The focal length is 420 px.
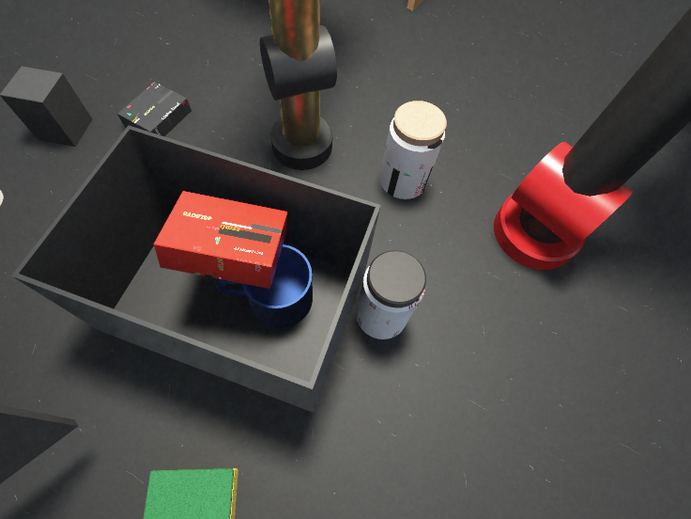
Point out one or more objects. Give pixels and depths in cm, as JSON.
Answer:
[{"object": "sponge", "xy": [191, 500], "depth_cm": 42.6}, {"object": "box", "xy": [156, 110], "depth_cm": 66.7}]

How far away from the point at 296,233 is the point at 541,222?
32.6cm

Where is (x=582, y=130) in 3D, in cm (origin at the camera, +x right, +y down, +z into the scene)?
(41.1, -22.5, 73.9)

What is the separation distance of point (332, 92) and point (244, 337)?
46.2cm

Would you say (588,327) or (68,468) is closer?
(68,468)

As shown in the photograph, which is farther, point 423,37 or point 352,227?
point 423,37

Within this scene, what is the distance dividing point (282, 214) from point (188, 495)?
312 mm

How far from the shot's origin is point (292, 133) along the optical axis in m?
0.62

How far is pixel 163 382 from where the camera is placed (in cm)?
50.8

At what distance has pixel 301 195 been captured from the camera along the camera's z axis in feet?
1.53

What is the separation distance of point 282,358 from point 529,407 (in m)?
0.32

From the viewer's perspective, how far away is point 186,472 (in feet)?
1.43

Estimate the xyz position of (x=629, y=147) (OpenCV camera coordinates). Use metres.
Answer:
(0.296, -0.117, 0.444)

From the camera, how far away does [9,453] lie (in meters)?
0.36

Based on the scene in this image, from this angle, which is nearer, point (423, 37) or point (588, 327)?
point (588, 327)

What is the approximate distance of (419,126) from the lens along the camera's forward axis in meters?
0.54

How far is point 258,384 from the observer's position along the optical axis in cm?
44.5

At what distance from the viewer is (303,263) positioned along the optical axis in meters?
0.52
